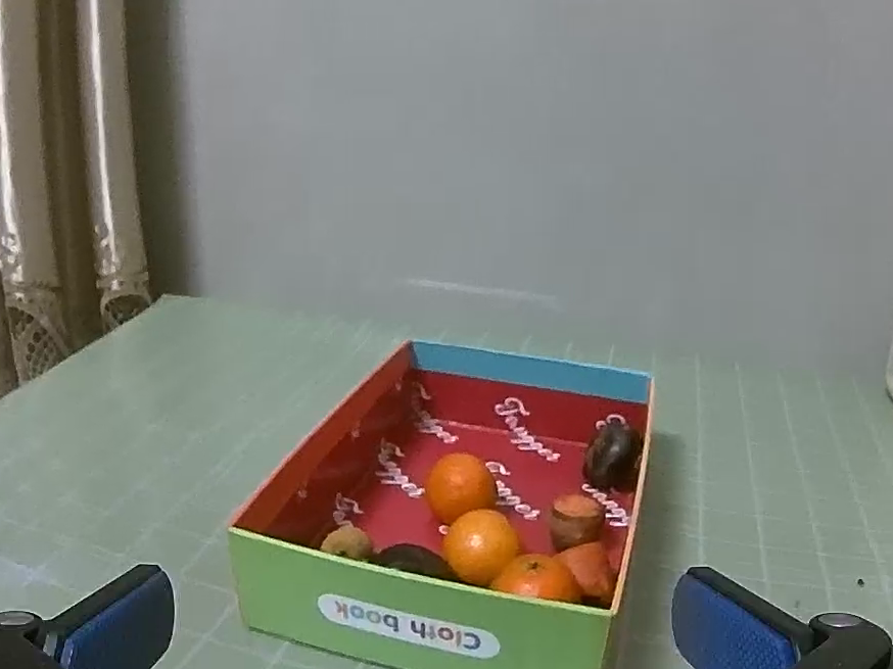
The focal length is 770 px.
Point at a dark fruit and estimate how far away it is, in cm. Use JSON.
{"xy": [616, 450], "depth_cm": 43.6}
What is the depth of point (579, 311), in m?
0.713
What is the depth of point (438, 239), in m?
0.733
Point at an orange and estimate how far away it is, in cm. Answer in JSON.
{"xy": [457, 483], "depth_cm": 40.4}
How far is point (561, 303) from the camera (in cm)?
71.7
